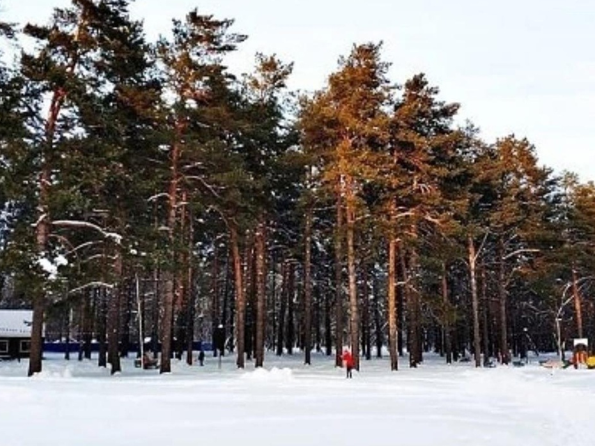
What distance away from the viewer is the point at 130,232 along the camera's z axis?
2645 cm

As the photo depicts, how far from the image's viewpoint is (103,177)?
24239 millimetres

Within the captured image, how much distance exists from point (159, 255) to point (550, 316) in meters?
58.2

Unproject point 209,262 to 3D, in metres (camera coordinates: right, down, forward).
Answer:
(-6.54, 3.00, 48.31)

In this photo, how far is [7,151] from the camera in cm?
2457

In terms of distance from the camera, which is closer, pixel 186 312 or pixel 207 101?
pixel 207 101

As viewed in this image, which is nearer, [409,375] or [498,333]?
[409,375]

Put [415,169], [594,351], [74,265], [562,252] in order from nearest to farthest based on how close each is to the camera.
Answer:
1. [74,265]
2. [415,169]
3. [562,252]
4. [594,351]

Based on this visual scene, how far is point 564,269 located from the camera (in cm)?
4709

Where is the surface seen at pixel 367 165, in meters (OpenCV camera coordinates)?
(3.23, -2.67, 29.91)

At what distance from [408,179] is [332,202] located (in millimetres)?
6918

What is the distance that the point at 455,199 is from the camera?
35412 mm

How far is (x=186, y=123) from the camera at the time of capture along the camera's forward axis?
2789cm

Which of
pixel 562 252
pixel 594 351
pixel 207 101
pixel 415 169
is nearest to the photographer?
pixel 207 101

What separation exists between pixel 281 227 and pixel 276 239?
6.41 ft

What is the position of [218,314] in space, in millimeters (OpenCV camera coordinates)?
(-5422, 6243, 44085)

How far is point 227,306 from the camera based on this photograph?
188 ft

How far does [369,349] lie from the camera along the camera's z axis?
50980mm

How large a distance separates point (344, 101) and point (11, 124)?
14.9 m

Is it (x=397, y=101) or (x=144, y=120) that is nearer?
(x=144, y=120)

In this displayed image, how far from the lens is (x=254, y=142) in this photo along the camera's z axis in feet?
105

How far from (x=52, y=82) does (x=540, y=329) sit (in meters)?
68.8

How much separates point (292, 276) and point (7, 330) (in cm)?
2257
